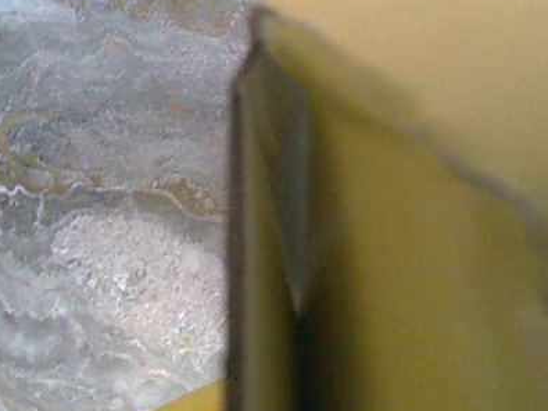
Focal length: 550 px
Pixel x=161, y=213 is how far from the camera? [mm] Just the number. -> 266
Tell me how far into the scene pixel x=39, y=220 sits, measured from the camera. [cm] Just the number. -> 24
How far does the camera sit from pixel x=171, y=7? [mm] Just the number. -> 262
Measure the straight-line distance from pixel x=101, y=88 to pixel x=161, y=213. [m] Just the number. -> 0.06
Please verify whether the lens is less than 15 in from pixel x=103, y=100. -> yep
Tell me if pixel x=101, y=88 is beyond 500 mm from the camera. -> nope
